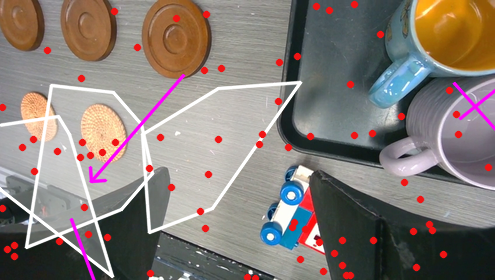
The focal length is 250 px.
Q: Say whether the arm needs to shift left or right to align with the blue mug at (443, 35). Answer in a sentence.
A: For alignment with the blue mug at (443, 35), the direction of travel is right.
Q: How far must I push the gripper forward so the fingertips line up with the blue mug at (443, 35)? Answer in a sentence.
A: Moving straight along its axis, the tool tip reaches the level of the blue mug at (443, 35) after 0.163 m.
